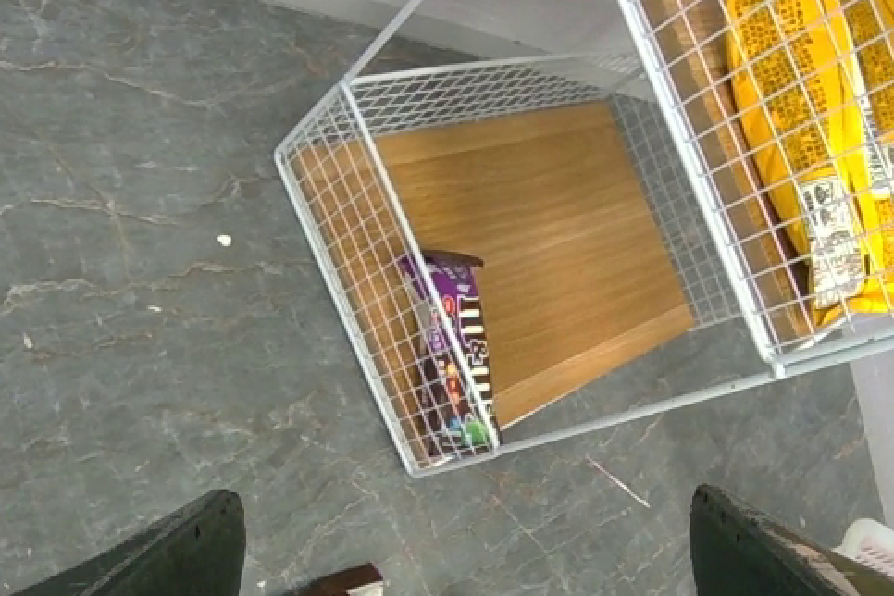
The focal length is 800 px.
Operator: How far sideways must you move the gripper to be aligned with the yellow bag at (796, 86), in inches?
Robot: Right by 4.3 inches.
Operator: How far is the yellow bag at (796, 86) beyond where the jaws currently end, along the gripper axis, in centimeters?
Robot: About 16.4 centimeters.
